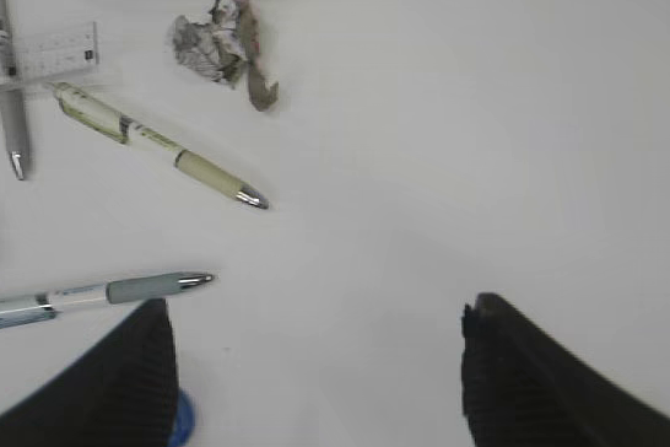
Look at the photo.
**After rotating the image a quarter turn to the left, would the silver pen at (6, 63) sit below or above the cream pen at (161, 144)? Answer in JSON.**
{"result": "below"}

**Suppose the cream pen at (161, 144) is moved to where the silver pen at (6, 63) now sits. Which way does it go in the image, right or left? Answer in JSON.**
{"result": "left"}

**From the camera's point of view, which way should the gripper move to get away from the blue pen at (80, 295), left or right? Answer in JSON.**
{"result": "right"}

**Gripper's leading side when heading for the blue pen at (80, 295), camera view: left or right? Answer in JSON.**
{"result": "left"}

